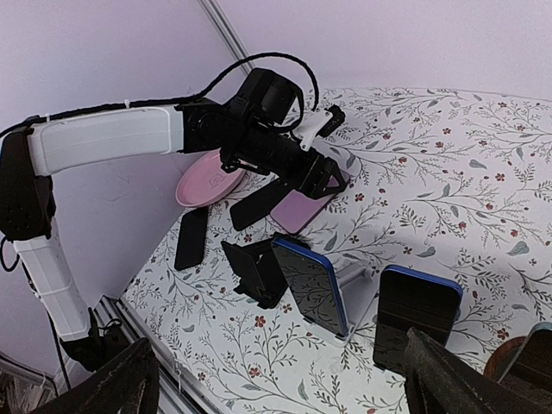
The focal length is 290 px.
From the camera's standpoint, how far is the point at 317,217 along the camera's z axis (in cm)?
48.1

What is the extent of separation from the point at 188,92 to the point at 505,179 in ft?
2.353

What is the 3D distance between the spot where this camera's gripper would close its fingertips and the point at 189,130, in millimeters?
281

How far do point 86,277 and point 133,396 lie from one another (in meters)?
0.663

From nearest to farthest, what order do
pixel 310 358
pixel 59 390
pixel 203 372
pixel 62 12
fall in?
pixel 310 358 → pixel 203 372 → pixel 62 12 → pixel 59 390

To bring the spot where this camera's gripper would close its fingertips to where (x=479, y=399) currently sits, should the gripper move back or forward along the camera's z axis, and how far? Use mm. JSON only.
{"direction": "back", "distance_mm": 45}

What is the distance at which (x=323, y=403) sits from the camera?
11.62 inches

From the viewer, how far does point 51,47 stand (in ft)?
1.390

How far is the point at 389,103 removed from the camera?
580 mm

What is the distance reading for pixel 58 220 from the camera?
1.708ft

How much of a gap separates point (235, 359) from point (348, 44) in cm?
65.8

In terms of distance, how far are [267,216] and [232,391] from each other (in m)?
0.307

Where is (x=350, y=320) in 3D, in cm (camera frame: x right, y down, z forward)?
(9.3, 14.6, 34.7)

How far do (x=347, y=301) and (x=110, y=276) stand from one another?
0.575 m

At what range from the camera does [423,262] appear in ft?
1.151

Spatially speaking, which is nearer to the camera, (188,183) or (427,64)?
(427,64)

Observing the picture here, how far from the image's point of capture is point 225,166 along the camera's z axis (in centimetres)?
37.2

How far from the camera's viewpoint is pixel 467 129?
44.2 cm

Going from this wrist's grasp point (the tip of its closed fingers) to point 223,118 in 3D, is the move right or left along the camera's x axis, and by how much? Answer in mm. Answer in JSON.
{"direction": "left", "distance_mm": 63}

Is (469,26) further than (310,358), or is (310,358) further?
(469,26)

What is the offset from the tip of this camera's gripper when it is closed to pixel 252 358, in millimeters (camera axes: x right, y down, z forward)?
(-36, 163, 281)

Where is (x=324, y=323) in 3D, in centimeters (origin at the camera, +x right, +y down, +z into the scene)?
(5.7, 14.3, 33.2)

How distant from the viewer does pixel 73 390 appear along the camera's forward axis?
5.5 cm

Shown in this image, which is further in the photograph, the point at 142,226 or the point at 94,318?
the point at 142,226

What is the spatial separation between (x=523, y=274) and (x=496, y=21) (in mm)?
428

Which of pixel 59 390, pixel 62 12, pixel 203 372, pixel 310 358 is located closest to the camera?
pixel 310 358

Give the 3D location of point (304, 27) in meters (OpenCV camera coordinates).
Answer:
(0.065, -0.420, 0.605)
